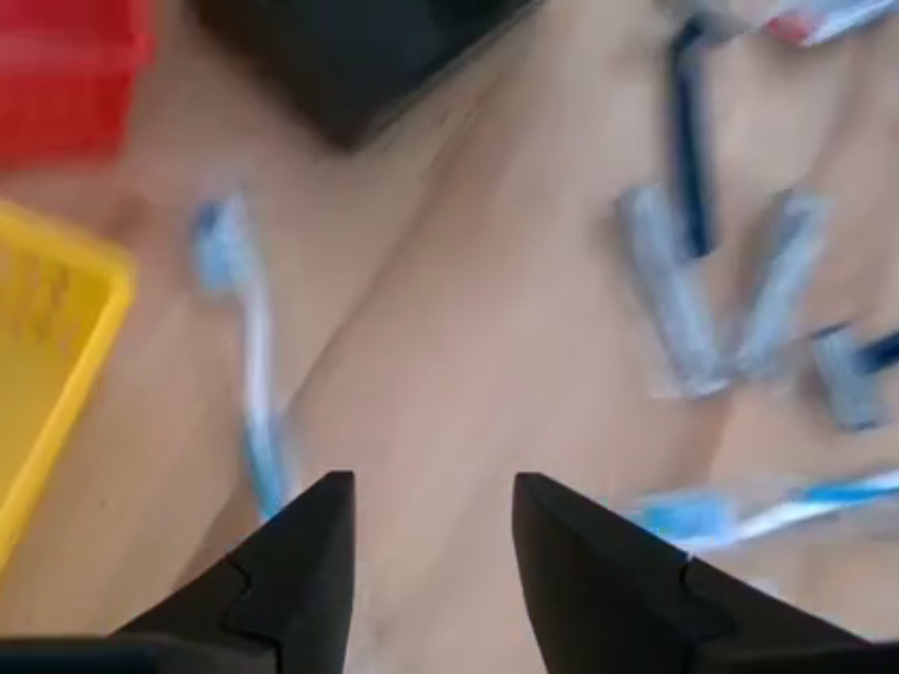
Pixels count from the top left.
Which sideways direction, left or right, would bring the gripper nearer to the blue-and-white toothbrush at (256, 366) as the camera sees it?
Left

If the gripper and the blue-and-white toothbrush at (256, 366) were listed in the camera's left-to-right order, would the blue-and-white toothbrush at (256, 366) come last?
No

